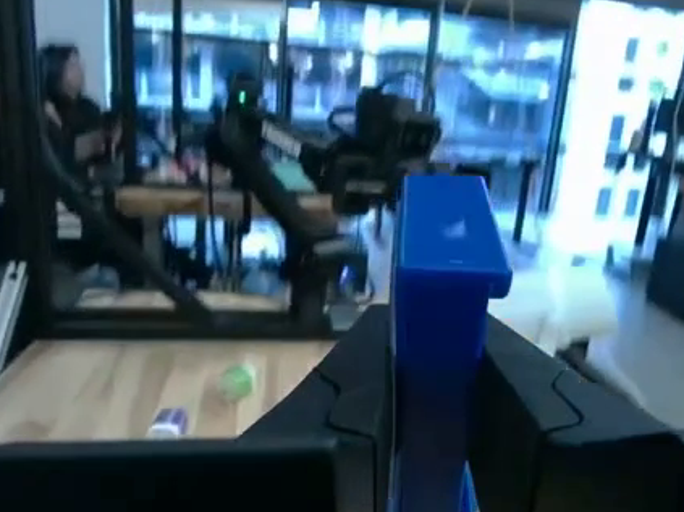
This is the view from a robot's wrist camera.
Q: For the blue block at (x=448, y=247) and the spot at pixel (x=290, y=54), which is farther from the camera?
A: spot at pixel (x=290, y=54)
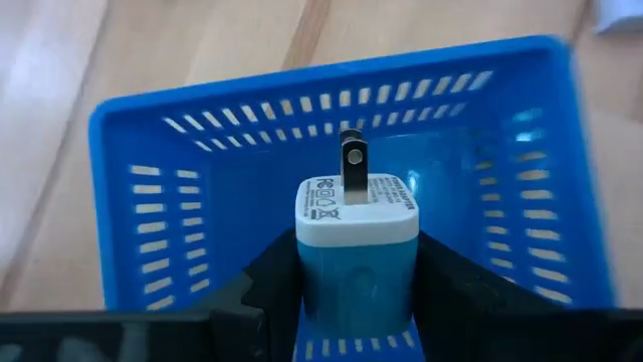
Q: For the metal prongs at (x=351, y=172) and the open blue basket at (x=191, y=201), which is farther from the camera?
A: open blue basket
